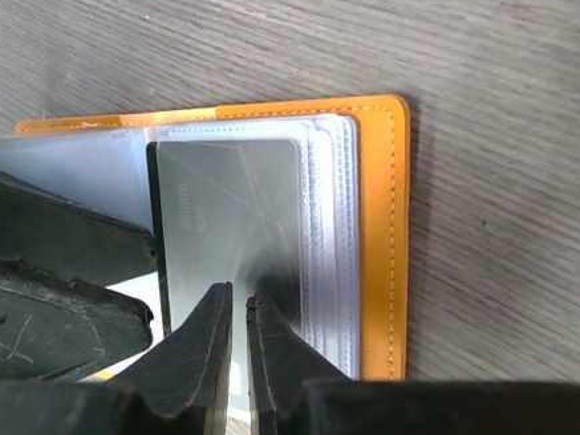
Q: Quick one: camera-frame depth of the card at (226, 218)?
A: 15.3 centimeters
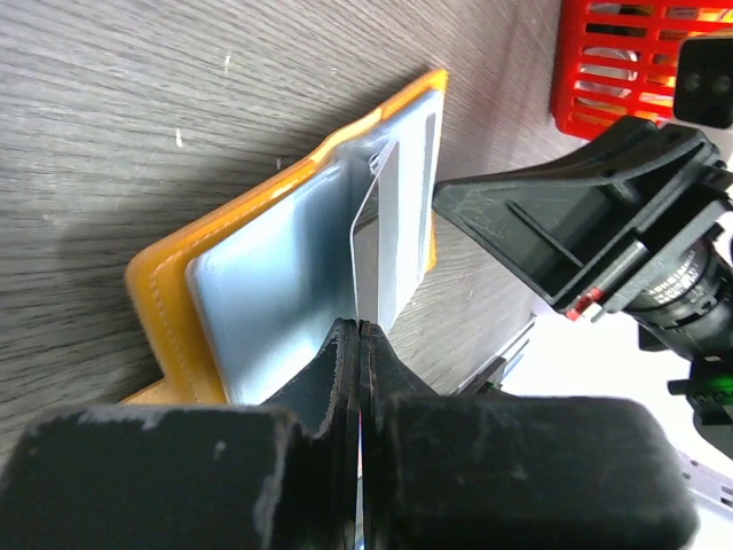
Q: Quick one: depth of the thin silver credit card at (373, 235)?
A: 15.7 centimeters
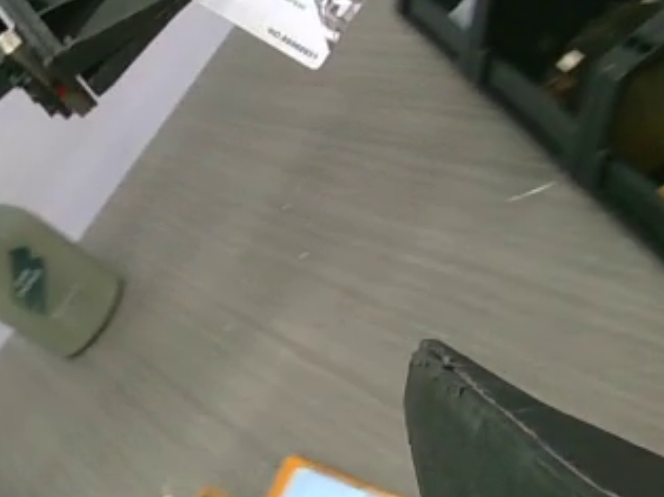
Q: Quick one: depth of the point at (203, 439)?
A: 52.8 centimeters
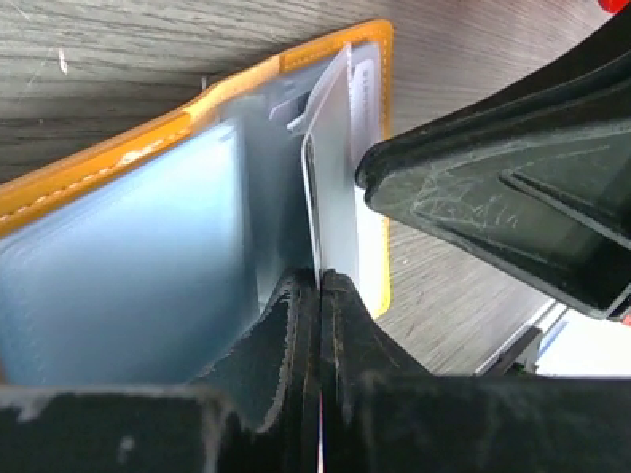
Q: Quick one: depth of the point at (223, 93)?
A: 13.5 centimeters
